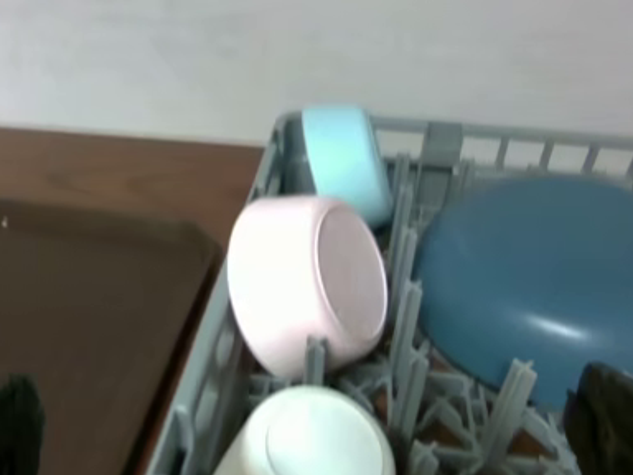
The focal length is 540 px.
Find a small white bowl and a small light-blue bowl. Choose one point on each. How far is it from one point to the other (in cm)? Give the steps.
Small white bowl: at (307, 276), depth ~ 29.2 cm
Small light-blue bowl: at (340, 144), depth ~ 38.9 cm
Offset in the image plane ~ 8.9 cm
Depth offset = 38.9 - 29.2 = 9.7 cm
Total distance = sqrt(offset in the image plane**2 + depth offset**2) = sqrt(8.9**2 + 9.7**2) = 13.2 cm
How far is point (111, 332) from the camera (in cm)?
39.5
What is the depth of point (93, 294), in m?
0.428
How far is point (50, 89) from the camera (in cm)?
63.1
